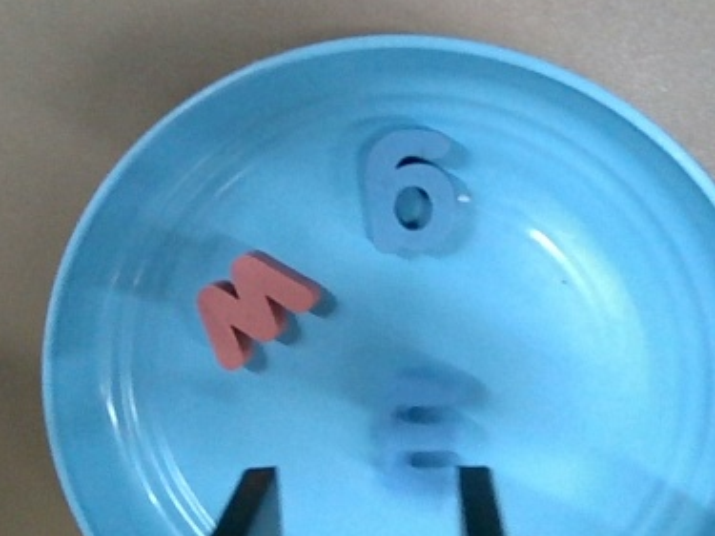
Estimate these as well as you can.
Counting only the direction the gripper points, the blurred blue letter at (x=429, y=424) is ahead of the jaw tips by 5 cm.
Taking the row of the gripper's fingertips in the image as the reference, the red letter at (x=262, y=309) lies above it.
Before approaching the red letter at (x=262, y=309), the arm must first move 3 cm left and 3 cm up.
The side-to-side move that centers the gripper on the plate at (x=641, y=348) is 7 cm right.
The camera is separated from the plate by 20 cm.
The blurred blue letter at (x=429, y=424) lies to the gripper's right.
